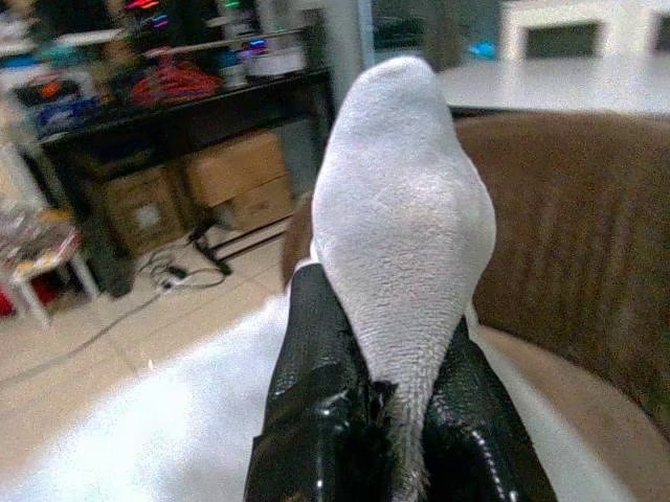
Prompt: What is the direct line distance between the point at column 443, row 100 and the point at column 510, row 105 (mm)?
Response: approximately 926 mm

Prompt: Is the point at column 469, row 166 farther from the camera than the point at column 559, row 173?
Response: no

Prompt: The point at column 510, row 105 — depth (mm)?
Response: approximately 904 mm

